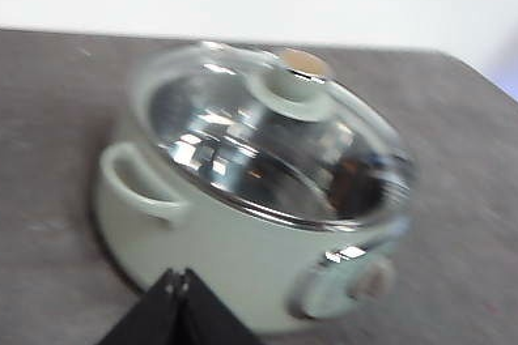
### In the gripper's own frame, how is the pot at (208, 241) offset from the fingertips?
Right by 2.0cm, then down by 10.9cm, then forward by 23.5cm

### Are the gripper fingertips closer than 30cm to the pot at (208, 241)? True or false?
True

